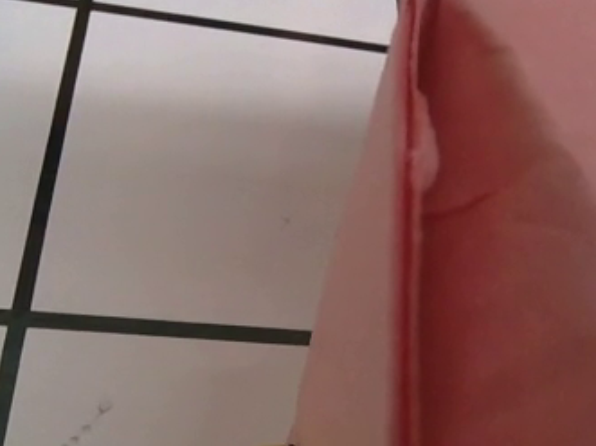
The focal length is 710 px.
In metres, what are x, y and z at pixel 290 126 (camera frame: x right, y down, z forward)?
(-0.002, -0.027, 0.199)

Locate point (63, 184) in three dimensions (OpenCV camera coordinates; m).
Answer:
(-0.057, -0.009, 0.174)

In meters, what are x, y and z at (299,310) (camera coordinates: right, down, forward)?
(0.000, 0.021, 0.169)

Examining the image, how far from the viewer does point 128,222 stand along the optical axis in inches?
6.77

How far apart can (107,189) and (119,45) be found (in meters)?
0.050

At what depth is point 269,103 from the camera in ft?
0.663

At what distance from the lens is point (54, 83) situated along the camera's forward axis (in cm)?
19.0

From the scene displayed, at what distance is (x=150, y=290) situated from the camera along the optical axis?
0.163 m

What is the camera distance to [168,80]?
0.199m

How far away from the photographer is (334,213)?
18.6cm

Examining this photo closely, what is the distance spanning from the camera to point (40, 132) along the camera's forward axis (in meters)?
0.181

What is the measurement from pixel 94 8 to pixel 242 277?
96mm

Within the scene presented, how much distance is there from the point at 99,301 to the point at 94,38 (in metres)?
0.082

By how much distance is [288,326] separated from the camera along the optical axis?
166 millimetres

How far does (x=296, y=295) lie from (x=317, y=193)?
0.103 ft

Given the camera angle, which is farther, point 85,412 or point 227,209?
point 227,209

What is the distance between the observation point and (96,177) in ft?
0.580

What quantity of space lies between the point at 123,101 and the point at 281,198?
1.99 inches
